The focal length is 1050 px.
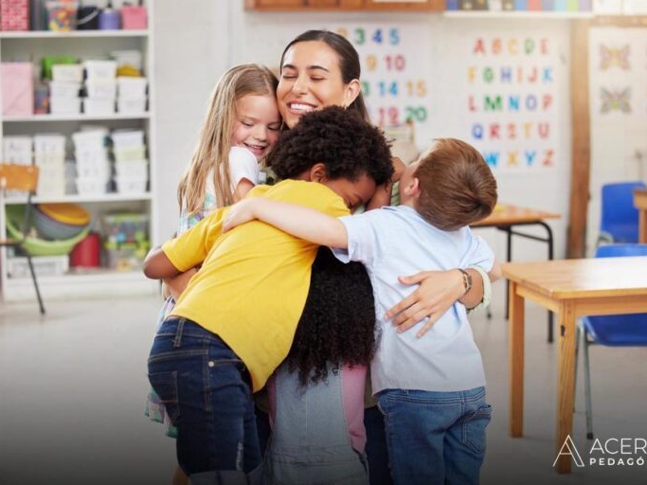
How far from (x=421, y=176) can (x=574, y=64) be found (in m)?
5.86

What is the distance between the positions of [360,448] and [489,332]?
3.70m

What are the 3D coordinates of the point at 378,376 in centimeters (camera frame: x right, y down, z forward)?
(12, 29, 227)

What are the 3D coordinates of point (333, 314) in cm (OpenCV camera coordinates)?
(2, 15, 218)

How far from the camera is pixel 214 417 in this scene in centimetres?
207

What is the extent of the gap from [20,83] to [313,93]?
15.6 feet

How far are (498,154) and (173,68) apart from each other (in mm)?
2472

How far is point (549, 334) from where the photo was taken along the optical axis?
5.67m

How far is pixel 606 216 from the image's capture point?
6.73m

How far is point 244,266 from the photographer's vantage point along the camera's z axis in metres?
2.09

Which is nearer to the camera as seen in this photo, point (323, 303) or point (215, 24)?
point (323, 303)

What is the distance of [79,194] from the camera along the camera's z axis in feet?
23.0

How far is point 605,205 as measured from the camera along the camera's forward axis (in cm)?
671

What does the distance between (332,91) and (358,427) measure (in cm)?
81

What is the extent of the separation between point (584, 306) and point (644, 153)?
4.67m

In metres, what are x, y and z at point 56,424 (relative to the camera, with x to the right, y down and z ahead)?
(-1.11, 0.76, 4.38)

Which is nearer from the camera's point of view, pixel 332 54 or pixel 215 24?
pixel 332 54

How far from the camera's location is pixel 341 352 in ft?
7.21

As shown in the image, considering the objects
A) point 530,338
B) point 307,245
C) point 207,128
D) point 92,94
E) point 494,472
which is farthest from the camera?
point 92,94

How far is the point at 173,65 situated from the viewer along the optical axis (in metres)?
7.20

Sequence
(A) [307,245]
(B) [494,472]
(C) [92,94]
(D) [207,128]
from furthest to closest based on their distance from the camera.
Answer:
1. (C) [92,94]
2. (B) [494,472]
3. (D) [207,128]
4. (A) [307,245]

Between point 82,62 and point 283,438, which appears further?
point 82,62

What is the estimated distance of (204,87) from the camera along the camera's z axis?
23.8ft
